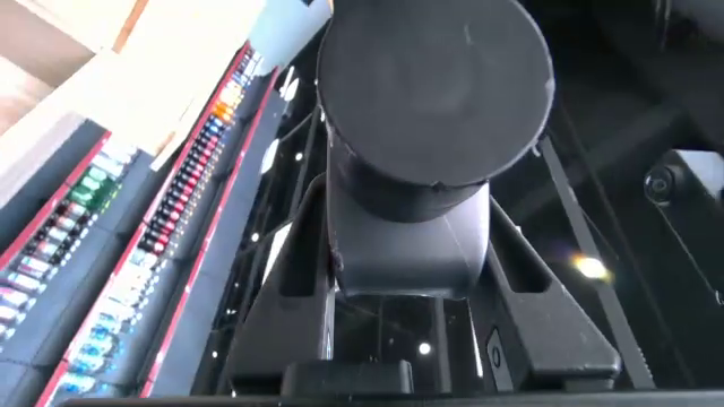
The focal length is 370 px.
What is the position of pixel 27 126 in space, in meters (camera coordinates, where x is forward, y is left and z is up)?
(0.507, 0.465, 0.107)

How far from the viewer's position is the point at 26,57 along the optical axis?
0.683 m

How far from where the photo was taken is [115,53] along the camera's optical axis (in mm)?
683

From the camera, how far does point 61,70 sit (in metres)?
0.693

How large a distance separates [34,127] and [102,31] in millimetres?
246

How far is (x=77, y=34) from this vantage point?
0.660 metres

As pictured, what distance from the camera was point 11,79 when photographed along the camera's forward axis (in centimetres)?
68.0

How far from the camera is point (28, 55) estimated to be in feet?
2.234

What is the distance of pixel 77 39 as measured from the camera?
65.9 centimetres

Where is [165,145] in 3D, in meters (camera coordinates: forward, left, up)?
(0.841, 0.448, 0.132)

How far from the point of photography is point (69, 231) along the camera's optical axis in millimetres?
2158

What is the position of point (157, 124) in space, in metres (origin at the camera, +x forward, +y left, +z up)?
(0.832, 0.461, 0.177)

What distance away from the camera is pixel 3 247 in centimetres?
192.4
